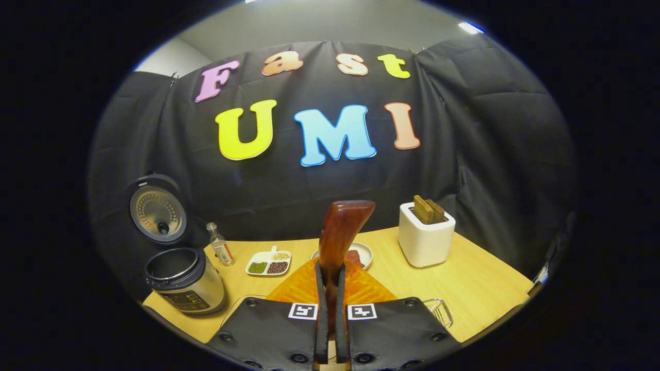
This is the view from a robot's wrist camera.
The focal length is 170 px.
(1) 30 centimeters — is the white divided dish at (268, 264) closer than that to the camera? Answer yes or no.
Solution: No
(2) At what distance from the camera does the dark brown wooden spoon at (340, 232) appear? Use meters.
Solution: The camera sees the dark brown wooden spoon at (340, 232) at a depth of 0.097 meters.
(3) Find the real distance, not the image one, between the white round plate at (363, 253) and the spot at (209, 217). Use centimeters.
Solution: The direct distance between the white round plate at (363, 253) and the spot at (209, 217) works out to 78.0 centimeters.
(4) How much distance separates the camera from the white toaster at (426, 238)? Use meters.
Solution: The z-distance from the camera to the white toaster at (426, 238) is 0.369 meters.
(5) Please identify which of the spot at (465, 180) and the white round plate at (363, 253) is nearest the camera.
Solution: From the camera's viewpoint, the closer of the spot at (465, 180) and the white round plate at (363, 253) is the white round plate at (363, 253).
